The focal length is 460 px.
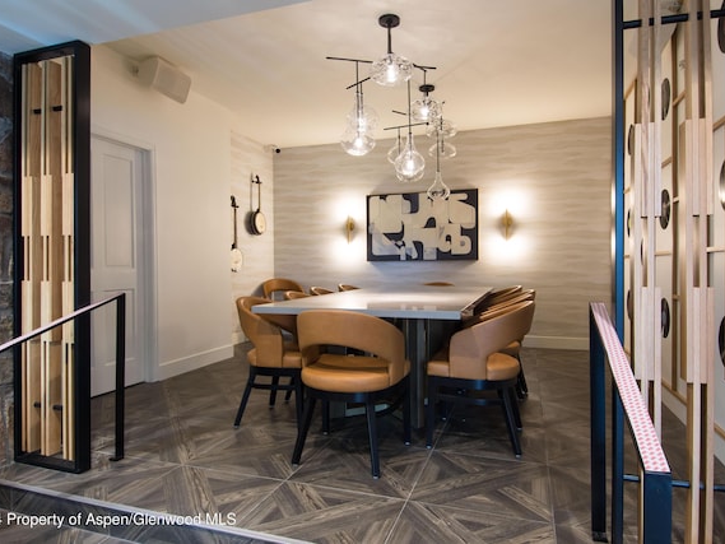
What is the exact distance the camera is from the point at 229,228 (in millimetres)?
5545

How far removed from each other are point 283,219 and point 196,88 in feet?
8.46

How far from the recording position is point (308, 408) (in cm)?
246

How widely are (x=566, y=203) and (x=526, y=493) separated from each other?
442 cm

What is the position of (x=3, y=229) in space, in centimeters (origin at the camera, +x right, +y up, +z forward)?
(-196, 23, 250)

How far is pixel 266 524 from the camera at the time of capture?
1886 mm

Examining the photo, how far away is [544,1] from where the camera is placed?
304 cm

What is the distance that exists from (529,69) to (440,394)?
3.14 meters

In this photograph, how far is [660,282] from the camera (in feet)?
11.9

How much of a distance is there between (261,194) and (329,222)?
105 cm

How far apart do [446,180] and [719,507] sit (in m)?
4.75

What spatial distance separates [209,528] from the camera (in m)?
1.87

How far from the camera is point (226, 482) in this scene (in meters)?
2.26

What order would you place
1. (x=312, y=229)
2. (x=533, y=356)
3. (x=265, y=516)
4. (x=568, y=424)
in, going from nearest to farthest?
(x=265, y=516) → (x=568, y=424) → (x=533, y=356) → (x=312, y=229)

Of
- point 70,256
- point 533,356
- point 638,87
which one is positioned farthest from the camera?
point 533,356

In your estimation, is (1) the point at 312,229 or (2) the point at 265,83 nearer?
(2) the point at 265,83

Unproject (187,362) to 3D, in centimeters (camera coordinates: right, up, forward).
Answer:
(-178, -92, 467)

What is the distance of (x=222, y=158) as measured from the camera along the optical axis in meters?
5.24

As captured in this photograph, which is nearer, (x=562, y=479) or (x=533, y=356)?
(x=562, y=479)

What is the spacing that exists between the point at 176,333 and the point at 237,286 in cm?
152

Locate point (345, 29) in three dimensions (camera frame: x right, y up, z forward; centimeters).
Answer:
(-12, 180, 340)

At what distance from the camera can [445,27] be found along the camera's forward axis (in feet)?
11.1

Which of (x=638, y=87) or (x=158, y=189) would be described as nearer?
(x=638, y=87)
